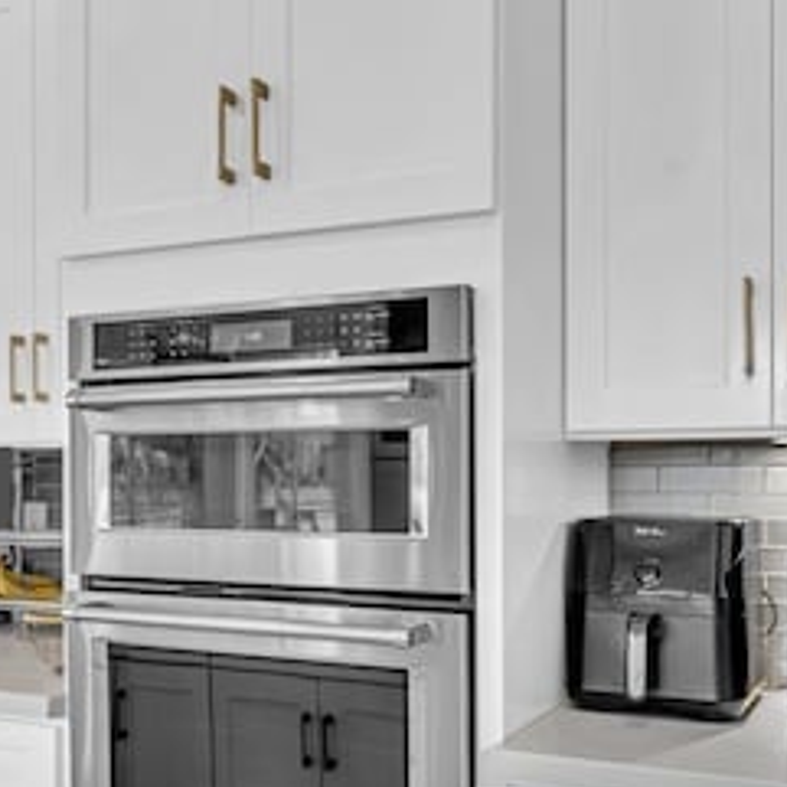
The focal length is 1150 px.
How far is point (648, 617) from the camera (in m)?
1.859
